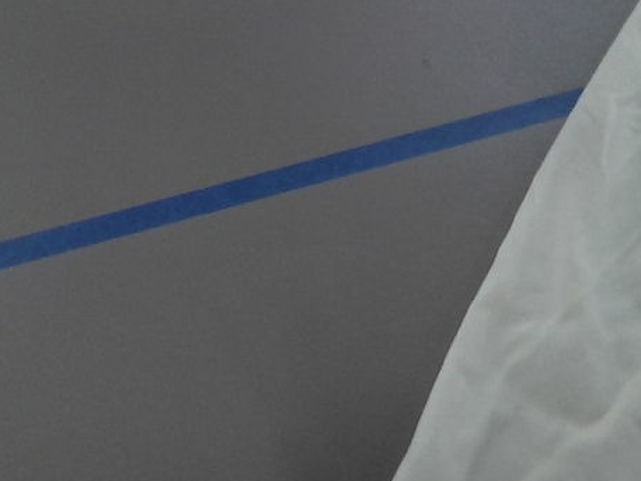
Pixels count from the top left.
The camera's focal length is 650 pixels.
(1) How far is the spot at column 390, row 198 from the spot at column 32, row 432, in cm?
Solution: It's about 13.1 centimeters.
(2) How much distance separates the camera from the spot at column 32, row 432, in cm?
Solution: It's 18.9 centimeters away.
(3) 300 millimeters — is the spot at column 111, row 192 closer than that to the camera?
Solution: Yes
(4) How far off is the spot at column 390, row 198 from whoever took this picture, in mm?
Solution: Estimated at 219 millimeters.
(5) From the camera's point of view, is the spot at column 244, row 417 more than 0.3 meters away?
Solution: No
